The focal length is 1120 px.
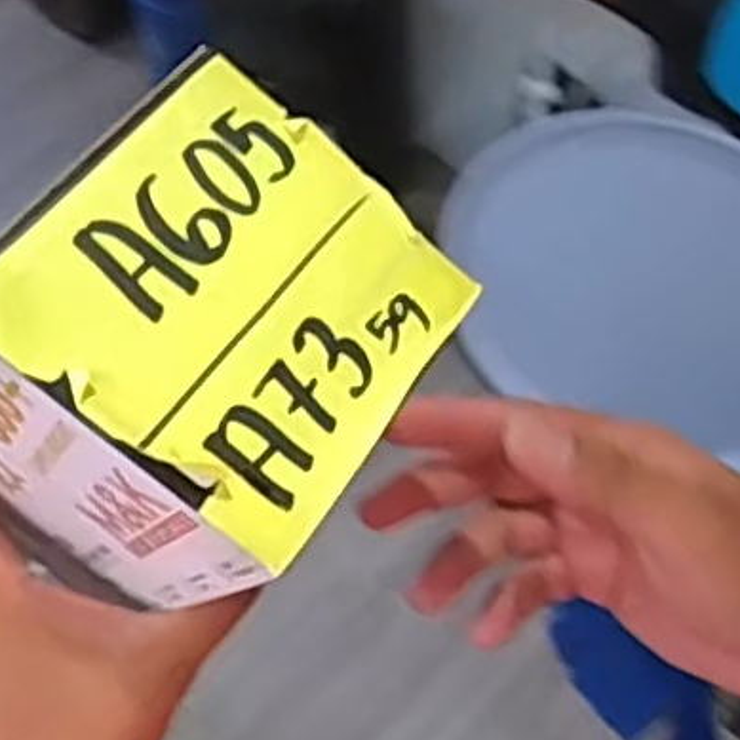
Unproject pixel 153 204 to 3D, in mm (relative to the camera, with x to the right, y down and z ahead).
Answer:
(-50, -39, 266)

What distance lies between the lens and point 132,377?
0.828 ft

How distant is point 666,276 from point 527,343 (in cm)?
23.9

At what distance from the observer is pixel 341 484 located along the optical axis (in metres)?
0.264

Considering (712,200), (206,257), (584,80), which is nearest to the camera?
(206,257)

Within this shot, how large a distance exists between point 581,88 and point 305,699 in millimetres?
884

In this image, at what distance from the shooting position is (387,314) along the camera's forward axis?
0.283 m

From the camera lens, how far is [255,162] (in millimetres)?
280

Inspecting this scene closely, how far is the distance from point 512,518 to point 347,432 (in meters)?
0.157

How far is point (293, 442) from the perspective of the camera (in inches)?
10.41

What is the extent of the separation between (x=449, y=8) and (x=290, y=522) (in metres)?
1.514

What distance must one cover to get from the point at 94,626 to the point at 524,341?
130.4cm

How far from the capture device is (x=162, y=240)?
10.44 inches

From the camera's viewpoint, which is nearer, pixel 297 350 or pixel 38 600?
pixel 297 350

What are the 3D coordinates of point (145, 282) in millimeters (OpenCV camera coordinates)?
(-51, -20, 261)

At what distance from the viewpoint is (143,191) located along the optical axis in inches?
10.47

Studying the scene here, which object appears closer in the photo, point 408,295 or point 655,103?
point 408,295

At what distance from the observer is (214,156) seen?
27.5cm

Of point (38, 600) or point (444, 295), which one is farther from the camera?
point (38, 600)

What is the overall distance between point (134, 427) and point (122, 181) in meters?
0.059

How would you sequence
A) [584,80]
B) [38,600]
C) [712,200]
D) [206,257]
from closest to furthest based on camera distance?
[206,257]
[38,600]
[712,200]
[584,80]

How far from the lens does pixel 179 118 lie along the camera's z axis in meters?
0.273

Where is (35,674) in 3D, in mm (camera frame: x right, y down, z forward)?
(-95, 87, 334)
